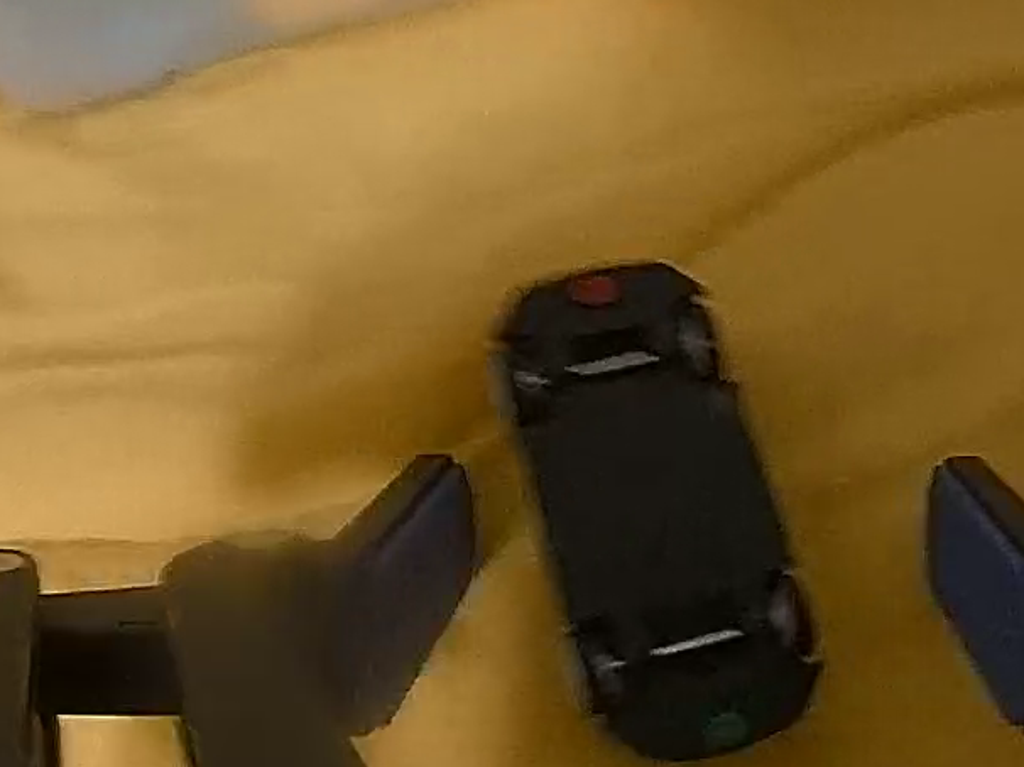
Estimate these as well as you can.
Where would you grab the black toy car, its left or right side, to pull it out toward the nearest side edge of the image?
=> Right
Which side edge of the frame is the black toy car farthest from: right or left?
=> Left
